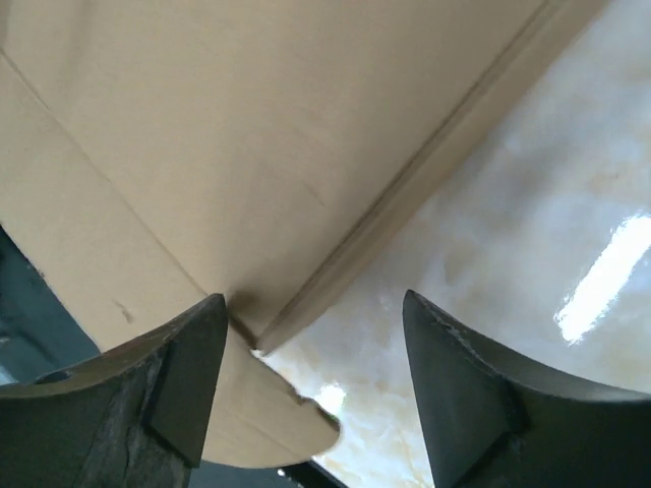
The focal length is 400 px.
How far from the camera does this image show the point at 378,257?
0.189m

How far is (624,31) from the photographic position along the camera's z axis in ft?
0.449

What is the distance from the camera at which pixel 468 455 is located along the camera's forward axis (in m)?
0.085

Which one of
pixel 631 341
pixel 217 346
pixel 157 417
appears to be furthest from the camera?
pixel 631 341

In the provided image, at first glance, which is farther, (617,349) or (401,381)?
(401,381)

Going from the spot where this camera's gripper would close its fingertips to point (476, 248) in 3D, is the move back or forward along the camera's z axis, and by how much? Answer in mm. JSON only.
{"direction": "forward", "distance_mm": 21}

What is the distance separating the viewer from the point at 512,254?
164mm

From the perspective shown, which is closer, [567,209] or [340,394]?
[567,209]

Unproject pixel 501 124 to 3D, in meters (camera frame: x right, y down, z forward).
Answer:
(0.070, -0.049, 0.157)

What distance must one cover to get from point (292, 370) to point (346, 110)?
14.7cm

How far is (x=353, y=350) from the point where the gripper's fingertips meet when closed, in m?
0.065

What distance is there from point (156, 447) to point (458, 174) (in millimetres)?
145

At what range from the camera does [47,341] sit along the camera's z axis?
313 mm

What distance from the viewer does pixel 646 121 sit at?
0.138 metres

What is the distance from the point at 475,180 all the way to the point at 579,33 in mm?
62

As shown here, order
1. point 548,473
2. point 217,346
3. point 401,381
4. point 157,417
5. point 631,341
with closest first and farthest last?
point 548,473, point 157,417, point 217,346, point 631,341, point 401,381

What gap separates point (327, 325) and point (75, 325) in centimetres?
20.9

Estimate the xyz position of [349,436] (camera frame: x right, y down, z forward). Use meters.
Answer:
(0.013, 0.101, 0.213)

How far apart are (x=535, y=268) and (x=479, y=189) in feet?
0.129

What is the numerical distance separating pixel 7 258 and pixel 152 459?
323mm

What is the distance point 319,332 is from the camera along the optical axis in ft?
0.688

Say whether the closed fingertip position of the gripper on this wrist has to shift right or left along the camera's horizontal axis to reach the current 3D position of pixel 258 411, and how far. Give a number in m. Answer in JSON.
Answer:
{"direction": "left", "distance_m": 0.022}

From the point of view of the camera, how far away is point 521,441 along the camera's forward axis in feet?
0.207

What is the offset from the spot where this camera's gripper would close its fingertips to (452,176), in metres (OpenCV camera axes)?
(0.057, -0.050, 0.020)

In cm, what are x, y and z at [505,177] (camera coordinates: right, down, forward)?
(7.3, -2.8, 16.0)

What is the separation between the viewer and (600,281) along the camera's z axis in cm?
15.2
